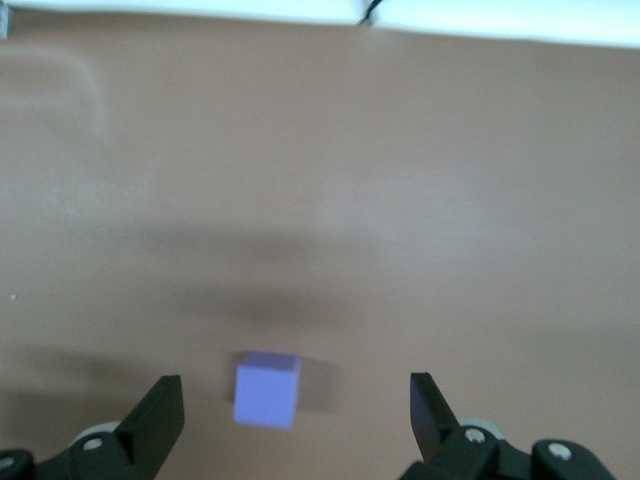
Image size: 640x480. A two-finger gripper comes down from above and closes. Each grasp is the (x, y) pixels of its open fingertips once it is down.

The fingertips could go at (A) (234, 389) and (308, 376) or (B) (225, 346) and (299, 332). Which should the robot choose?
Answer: A

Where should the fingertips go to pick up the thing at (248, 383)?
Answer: [[234, 382], [307, 390]]

